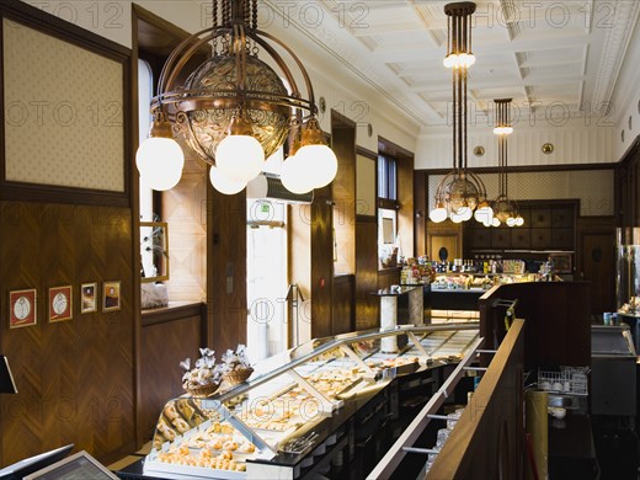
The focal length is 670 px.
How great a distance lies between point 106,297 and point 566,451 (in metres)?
3.50

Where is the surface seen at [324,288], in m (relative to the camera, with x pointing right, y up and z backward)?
(0.07, -0.75, -10.37)

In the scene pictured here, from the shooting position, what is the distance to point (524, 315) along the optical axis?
5548mm

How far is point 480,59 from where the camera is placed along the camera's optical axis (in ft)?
34.2

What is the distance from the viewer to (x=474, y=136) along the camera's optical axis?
54.8 feet

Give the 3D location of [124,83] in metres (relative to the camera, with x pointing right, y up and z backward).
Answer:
(-1.63, 1.31, -5.62)

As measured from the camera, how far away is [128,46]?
5636mm

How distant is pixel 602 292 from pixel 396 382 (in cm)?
1285

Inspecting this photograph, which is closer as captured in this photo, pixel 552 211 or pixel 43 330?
pixel 43 330

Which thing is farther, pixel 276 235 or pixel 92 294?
pixel 276 235

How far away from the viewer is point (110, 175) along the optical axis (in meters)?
5.46

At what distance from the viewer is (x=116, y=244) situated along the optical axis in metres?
5.46

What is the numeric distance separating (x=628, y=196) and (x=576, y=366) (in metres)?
9.91

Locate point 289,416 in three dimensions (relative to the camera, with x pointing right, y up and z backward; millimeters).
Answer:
(-161, -946, -3600)

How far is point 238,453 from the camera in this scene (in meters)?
3.32

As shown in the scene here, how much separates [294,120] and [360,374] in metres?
2.42

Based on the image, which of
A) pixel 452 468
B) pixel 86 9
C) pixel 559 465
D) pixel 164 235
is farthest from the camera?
pixel 164 235

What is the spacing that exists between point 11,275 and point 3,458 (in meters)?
1.15

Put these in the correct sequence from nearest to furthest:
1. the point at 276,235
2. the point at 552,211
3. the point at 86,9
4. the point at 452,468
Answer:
the point at 452,468
the point at 86,9
the point at 276,235
the point at 552,211

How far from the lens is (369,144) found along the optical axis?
12.8 metres

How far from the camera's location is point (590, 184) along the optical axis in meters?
15.8

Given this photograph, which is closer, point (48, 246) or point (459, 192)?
point (48, 246)

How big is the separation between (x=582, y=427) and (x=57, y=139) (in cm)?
417
